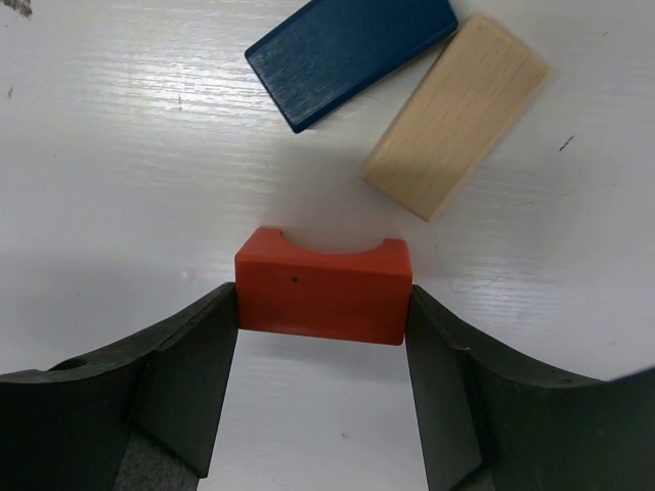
Q: Which object is closer to the gripper's fingertips in 3D space, the pale wood block seen at <485, 79> or the orange-red block seen at <294, 291>?
A: the orange-red block
Q: Can you tell me whether moving the gripper 3 centimeters forward would bring its fingertips beyond the blue block seen at <335, 46>? Answer yes or no.
A: no
Q: If you use the blue block seen at <335, 46> as a reference, is the pale wood block seen at <485, 79> on the left or the right in the photo?
A: right
